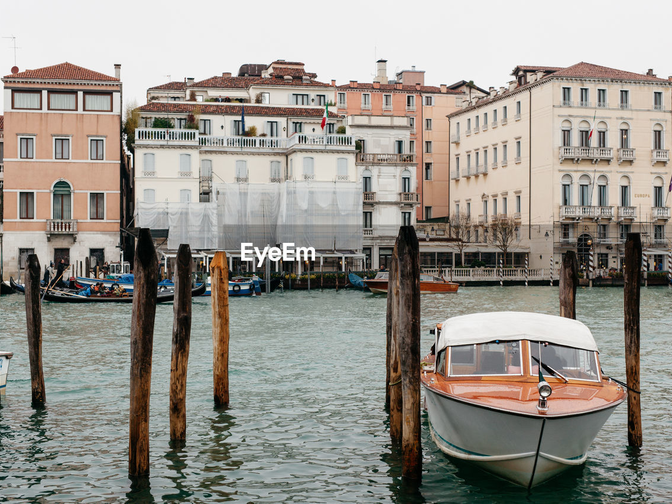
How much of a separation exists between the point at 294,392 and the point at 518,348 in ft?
18.0

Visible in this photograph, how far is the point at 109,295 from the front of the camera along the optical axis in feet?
112

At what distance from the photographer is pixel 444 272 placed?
49.2 metres

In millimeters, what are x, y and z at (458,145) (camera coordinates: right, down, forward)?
(8743, -7645, 61185)

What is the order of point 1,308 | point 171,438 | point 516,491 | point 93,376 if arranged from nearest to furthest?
point 516,491
point 171,438
point 93,376
point 1,308

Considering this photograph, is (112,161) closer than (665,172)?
Yes

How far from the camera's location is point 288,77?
2116 inches

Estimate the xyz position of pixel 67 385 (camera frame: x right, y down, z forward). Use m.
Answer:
(-4.44, 2.20, 14.13)

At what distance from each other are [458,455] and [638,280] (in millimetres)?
2847

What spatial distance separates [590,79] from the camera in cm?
5184

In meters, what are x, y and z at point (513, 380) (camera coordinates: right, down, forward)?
(1.78, 1.29, 8.60)

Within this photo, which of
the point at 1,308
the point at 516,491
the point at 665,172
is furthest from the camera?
the point at 665,172

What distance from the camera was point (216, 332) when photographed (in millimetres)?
11477

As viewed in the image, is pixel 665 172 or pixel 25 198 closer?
pixel 25 198

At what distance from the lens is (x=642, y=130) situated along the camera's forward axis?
52.9 metres

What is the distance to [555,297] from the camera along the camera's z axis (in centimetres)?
3825

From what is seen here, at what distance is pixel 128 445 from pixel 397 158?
44.0 m

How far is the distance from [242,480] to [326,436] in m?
1.97

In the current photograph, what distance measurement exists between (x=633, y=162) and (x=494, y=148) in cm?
886

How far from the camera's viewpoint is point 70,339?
21112 mm

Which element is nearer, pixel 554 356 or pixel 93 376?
pixel 554 356

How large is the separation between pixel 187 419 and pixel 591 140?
44.9m

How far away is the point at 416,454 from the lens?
330 inches
